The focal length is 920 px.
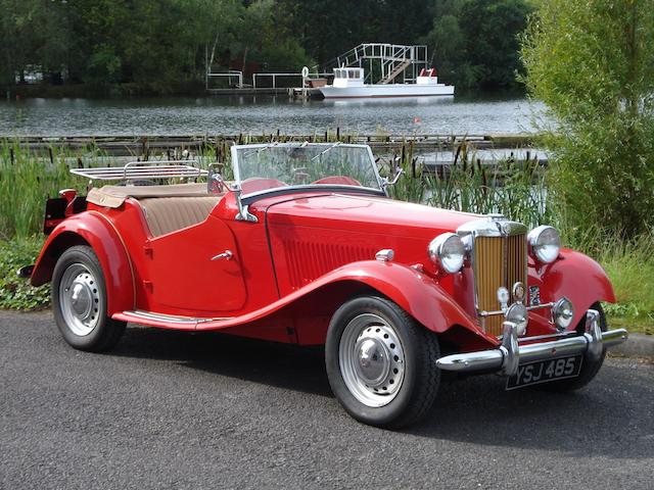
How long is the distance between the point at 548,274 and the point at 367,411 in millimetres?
1429

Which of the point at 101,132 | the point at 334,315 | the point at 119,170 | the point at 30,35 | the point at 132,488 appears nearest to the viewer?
the point at 132,488

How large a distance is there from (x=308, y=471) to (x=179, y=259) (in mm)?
2368

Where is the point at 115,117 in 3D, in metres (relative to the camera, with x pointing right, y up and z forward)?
(-12.17, 7.34, 53.06)

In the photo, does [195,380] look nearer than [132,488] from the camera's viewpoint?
No

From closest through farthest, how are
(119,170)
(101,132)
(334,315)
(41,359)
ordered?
(334,315)
(41,359)
(119,170)
(101,132)

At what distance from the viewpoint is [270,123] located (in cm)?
4878

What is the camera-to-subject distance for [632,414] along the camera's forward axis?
209 inches

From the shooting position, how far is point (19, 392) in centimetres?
566

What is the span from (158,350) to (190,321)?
2.46ft

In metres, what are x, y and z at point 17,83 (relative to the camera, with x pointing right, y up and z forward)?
(-26.28, 13.77, 78.19)

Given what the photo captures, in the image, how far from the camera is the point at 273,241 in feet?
19.2

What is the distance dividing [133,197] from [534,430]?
11.3ft

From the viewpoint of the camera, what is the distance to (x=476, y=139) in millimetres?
26344

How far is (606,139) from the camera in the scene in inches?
367

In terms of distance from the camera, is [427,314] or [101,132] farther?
[101,132]

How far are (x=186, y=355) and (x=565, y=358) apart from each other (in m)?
2.78

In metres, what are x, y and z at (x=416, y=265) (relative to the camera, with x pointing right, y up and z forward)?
(0.51, -0.12, 5.23)

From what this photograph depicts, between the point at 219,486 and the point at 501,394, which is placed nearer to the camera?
the point at 219,486

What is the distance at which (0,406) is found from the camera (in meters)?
5.40

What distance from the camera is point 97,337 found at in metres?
6.62

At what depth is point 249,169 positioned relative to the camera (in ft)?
20.2

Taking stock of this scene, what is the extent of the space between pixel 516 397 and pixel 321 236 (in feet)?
5.10
